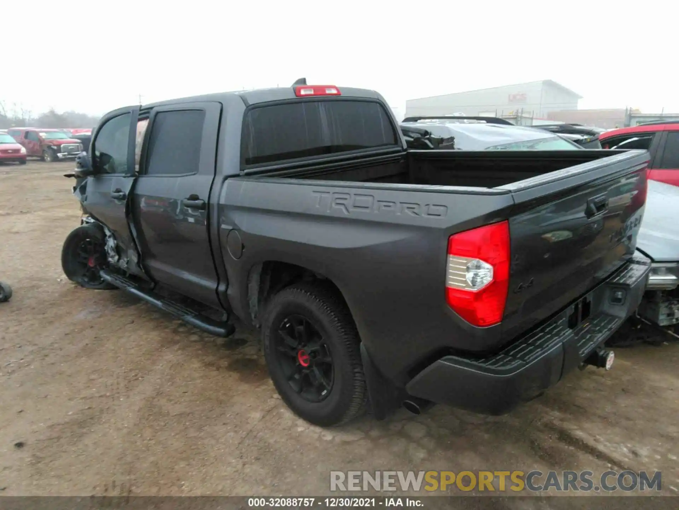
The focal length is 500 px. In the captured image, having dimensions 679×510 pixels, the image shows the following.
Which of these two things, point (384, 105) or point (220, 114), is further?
point (384, 105)

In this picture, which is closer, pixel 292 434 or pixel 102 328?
pixel 292 434

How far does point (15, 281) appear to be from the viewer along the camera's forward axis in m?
6.01

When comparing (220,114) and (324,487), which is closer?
(324,487)

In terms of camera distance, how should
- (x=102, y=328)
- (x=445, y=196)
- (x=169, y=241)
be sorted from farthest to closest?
(x=102, y=328) > (x=169, y=241) > (x=445, y=196)

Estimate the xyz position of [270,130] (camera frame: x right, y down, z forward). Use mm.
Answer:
(-473, -848, 3426)

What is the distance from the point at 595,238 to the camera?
8.34 ft

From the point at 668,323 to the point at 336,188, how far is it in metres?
2.77

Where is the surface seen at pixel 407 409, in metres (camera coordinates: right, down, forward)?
(0.36, 0.81, 2.66)

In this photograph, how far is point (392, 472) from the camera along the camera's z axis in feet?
8.63

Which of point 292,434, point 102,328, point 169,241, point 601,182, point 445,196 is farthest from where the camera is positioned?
point 102,328

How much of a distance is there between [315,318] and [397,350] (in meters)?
0.57

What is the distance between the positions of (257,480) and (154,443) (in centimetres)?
73

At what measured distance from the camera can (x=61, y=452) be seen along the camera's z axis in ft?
9.45

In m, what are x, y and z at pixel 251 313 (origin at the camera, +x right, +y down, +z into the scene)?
(-0.59, 0.39, 3.36)

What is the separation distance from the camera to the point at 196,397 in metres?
3.40

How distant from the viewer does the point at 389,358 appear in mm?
2385

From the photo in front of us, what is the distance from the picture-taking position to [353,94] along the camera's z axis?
4.04 metres

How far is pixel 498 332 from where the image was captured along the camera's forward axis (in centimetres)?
211

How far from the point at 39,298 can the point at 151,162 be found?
100 inches

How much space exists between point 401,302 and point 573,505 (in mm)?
1278

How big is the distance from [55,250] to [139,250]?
404 cm

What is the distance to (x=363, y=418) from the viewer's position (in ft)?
10.1
